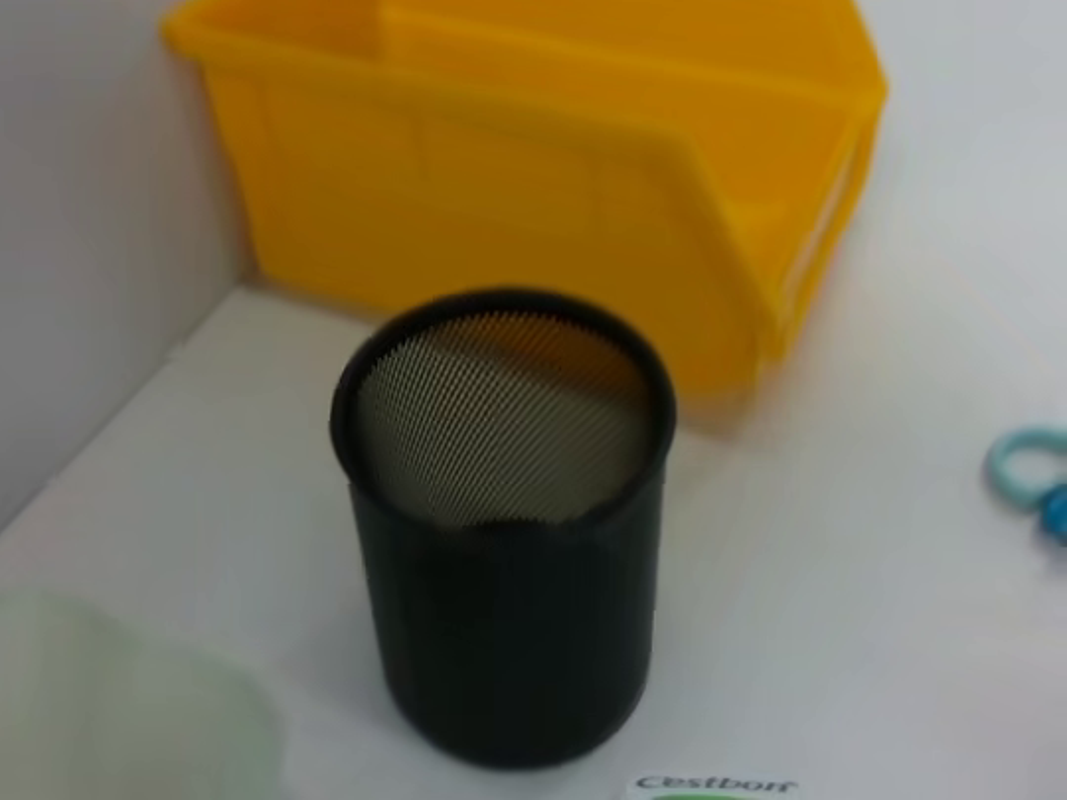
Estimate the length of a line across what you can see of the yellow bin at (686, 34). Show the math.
True size ≈ 25.2 cm
Opposite edges: (184, 5), (860, 185)
Apparent size = √((860 - 184)² + (185 - 5)²) = 700 px
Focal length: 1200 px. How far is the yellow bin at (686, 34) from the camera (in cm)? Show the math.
Depth = focal length × true size / apparent size = 1200 × 25.2 / 700 = 43.2 cm
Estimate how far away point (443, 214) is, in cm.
40.6
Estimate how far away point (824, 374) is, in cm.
43.0
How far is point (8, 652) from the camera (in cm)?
31.9
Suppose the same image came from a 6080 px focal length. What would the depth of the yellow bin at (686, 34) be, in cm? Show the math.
Depth = focal length × true size / apparent size = 6080 × 25.2 / 700 = 218.9 cm
